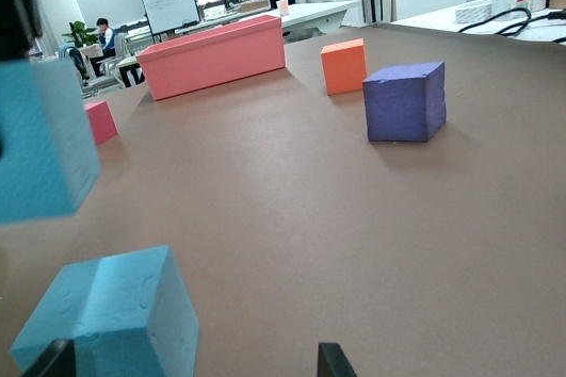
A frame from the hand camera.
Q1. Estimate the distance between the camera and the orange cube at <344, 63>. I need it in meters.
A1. about 0.60 m

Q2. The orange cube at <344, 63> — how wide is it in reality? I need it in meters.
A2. about 0.06 m

